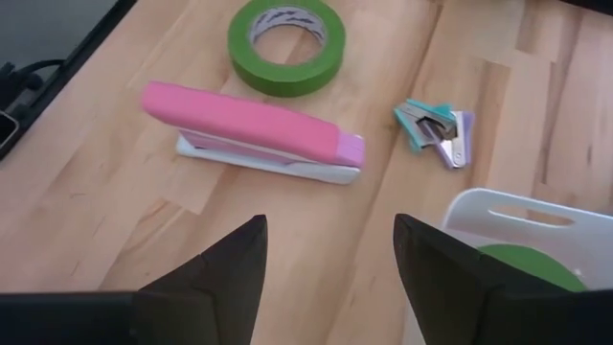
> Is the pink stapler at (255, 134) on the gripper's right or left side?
left
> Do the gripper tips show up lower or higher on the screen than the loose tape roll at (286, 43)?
In the photo, the gripper tips appear lower than the loose tape roll at (286, 43).
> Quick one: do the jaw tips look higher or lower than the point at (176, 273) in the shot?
In the shot, the jaw tips appear higher than the point at (176, 273).
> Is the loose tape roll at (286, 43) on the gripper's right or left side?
left
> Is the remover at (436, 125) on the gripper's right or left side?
right
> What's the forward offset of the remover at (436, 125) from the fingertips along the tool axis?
Estimated 19.3 centimetres.
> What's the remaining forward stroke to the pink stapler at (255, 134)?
Around 13.1 centimetres to go.
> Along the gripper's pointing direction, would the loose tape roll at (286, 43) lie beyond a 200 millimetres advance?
Yes
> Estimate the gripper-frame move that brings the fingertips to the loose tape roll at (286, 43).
You'd move 3.0 centimetres left, 7.0 centimetres up and 27.7 centimetres forward.
